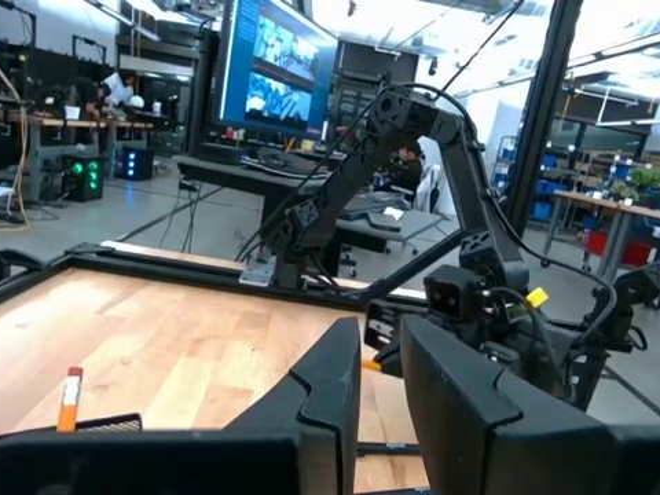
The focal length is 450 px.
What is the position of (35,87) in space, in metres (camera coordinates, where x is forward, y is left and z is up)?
(3.727, 2.468, 1.339)

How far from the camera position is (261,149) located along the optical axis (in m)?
1.550

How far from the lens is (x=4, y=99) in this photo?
349.4 cm

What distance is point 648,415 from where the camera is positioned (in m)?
2.309

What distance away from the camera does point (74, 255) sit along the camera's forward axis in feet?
2.484

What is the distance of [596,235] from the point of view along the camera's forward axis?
457.4 cm

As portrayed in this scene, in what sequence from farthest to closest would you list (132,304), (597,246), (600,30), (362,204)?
(597,246) → (600,30) → (362,204) → (132,304)

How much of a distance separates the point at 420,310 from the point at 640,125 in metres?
5.623

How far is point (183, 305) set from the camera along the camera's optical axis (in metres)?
0.676

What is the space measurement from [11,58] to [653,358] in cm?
545.9

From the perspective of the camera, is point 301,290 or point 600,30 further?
point 600,30

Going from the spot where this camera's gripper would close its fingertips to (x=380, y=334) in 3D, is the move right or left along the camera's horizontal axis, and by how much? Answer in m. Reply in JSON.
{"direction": "right", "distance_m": 0.046}

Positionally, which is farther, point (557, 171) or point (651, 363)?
point (557, 171)

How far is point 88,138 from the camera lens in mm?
4904

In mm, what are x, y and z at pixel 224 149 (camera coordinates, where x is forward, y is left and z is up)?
(1456, 343, 319)

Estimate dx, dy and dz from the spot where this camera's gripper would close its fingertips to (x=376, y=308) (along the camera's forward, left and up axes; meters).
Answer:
(0.420, -0.043, -0.053)

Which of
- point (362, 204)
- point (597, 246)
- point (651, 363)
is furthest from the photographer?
point (597, 246)

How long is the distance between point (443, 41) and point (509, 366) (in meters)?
5.299

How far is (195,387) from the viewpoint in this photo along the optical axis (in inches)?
18.79

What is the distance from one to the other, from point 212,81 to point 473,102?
4255mm

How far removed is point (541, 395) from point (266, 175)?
1.336 m

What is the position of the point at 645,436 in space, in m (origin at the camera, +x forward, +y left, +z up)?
(0.033, -0.024, -0.015)

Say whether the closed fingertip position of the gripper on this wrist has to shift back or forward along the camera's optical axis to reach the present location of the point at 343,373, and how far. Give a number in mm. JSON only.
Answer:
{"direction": "back", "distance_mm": 35}

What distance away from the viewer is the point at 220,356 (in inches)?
21.56

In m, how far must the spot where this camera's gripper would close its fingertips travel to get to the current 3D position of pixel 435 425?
0.033

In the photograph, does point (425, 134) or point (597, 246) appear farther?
point (597, 246)

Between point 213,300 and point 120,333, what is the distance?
0.570ft
